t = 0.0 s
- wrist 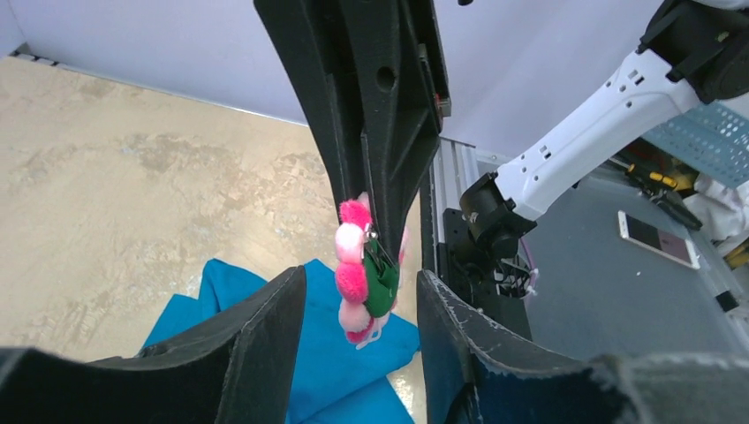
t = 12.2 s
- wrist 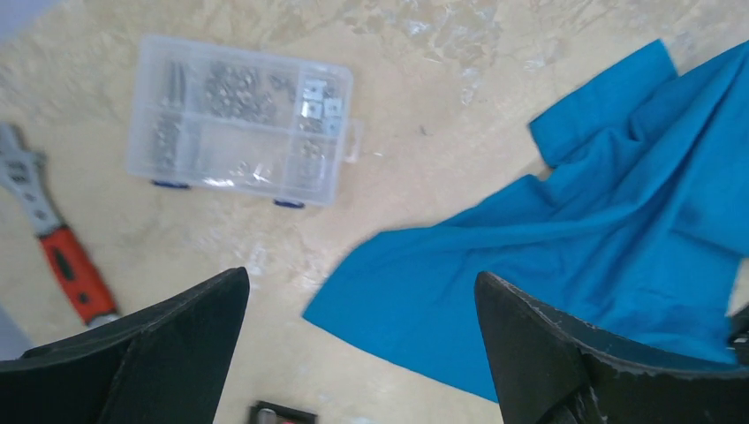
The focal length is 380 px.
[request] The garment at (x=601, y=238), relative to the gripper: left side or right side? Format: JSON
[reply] {"estimate": "right"}
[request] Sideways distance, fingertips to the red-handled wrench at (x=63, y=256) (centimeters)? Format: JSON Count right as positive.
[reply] {"right_cm": -31.9}
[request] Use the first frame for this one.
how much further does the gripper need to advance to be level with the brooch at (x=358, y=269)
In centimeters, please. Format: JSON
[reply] {"estimate_cm": 0.6}
